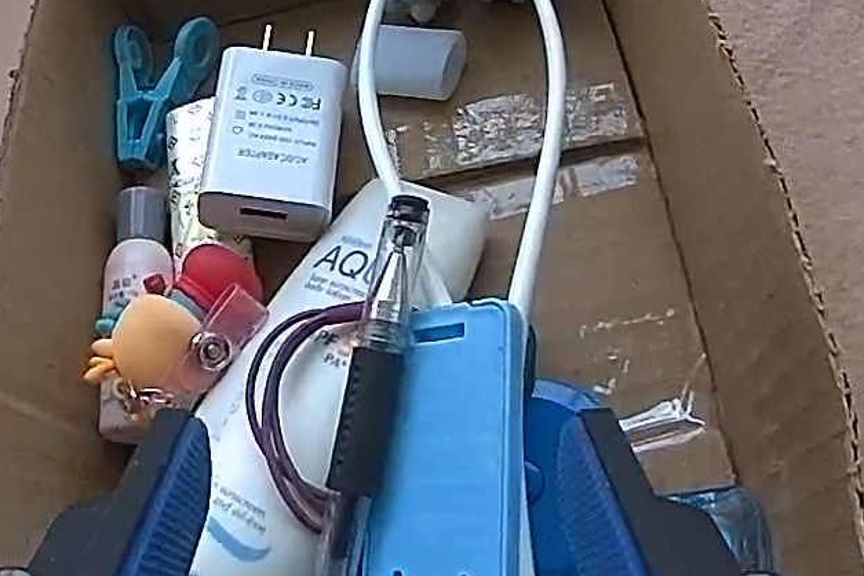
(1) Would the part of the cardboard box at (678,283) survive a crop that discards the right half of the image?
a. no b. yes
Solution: a
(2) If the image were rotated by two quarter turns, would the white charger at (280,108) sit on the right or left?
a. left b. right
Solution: b
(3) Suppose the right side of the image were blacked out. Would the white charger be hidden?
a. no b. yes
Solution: a
